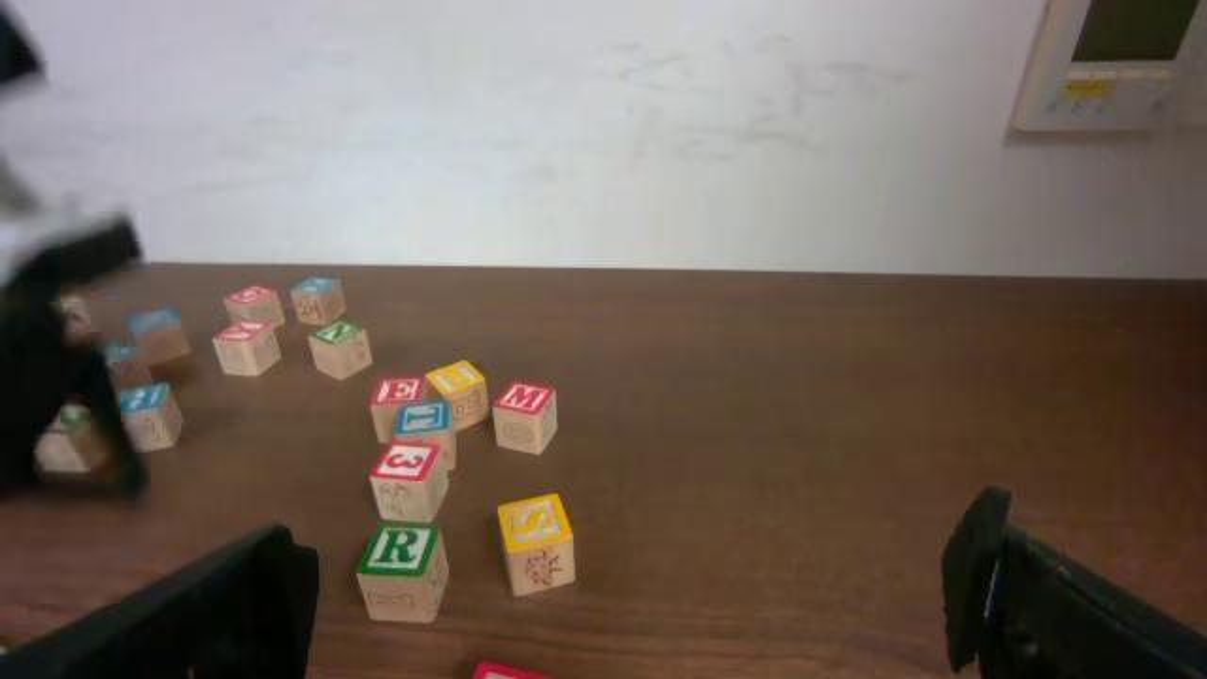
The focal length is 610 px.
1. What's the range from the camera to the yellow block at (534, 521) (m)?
0.289
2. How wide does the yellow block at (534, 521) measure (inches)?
1.2
